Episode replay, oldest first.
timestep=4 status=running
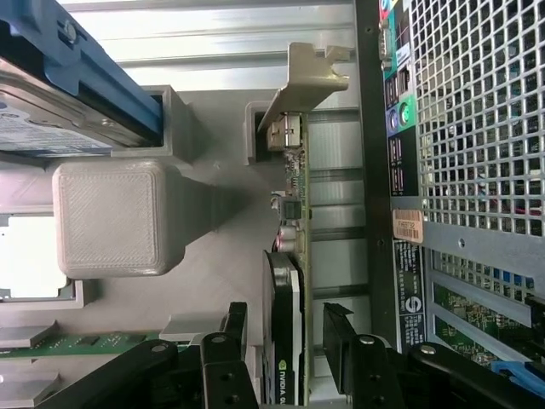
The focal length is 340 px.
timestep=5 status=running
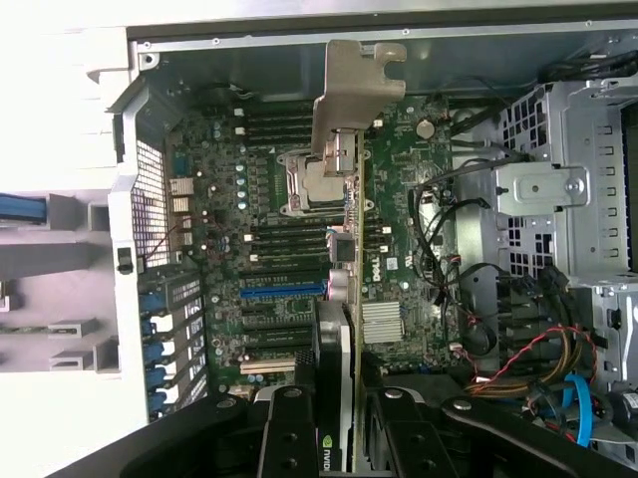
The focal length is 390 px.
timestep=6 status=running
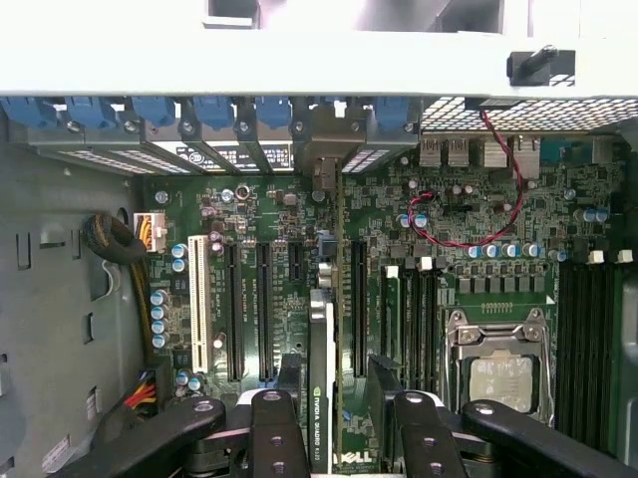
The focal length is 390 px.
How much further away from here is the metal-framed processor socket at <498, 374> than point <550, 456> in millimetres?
182
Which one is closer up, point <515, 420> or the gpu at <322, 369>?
point <515, 420>
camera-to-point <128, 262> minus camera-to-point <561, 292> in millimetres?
-66
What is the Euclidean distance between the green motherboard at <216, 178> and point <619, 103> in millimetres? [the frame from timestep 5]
399
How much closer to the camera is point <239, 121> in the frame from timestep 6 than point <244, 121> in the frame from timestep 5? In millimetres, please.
277
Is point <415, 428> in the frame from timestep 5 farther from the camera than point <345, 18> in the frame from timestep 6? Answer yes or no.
no
